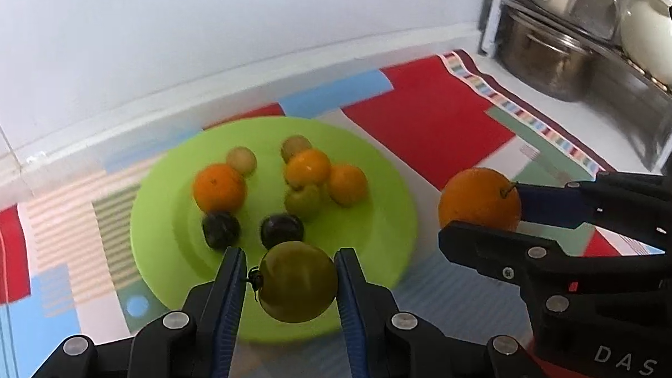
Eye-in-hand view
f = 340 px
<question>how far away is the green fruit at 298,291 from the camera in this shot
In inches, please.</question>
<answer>Close to 4.0 in.</answer>
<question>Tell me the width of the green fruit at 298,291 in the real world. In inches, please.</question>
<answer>I'd say 1.0 in.</answer>
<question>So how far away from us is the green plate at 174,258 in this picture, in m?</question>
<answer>Approximately 0.226 m.</answer>
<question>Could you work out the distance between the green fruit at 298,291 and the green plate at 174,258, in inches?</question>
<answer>Around 5.9 in.</answer>
